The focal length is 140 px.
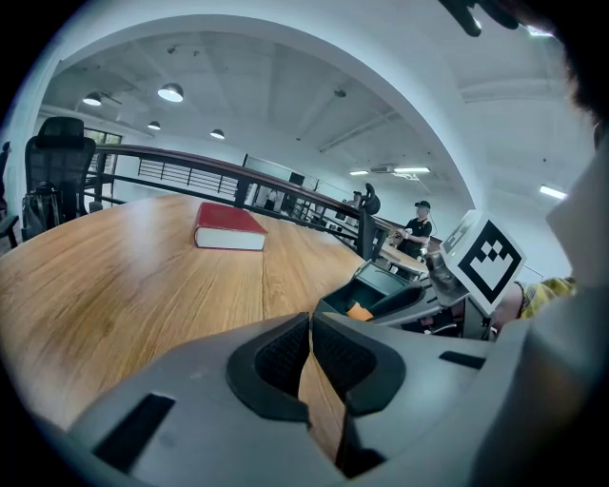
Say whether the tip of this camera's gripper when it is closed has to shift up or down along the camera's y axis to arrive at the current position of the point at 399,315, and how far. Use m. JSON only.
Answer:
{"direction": "down", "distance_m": 0.025}

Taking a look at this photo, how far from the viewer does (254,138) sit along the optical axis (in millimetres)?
4304

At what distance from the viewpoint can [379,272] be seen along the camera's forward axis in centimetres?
32.0

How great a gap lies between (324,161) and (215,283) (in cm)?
618.4

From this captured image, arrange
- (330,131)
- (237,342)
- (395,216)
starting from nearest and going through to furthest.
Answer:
1. (237,342)
2. (330,131)
3. (395,216)

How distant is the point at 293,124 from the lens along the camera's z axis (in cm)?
386.0

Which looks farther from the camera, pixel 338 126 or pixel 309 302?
pixel 338 126

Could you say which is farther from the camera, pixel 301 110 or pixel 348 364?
pixel 301 110

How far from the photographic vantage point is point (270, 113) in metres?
3.548

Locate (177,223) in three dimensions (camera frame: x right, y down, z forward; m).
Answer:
(-0.371, -0.057, 0.327)

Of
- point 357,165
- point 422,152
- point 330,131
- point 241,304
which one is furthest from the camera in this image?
point 357,165

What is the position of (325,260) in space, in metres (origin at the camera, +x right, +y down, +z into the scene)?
(0.062, 0.058, 0.480)

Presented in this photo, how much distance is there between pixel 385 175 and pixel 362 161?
1031 mm

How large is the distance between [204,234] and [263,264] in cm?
14.6

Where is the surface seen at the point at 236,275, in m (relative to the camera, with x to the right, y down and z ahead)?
(-0.129, 0.059, 0.242)

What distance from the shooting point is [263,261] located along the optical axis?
327mm

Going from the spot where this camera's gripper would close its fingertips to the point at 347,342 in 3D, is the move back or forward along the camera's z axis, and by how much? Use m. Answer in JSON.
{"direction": "back", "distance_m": 0.043}

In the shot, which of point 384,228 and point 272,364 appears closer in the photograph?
point 272,364

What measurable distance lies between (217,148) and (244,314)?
619.0cm

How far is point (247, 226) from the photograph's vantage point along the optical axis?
1.171 feet

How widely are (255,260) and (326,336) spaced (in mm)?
269

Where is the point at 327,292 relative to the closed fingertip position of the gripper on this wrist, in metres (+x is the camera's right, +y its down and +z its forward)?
(0.036, 0.054, 0.190)

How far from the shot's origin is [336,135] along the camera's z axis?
3.804 metres

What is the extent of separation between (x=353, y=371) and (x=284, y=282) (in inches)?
8.99

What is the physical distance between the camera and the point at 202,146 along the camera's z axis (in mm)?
3867

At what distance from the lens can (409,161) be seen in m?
3.385

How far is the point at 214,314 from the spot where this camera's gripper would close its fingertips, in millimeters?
138
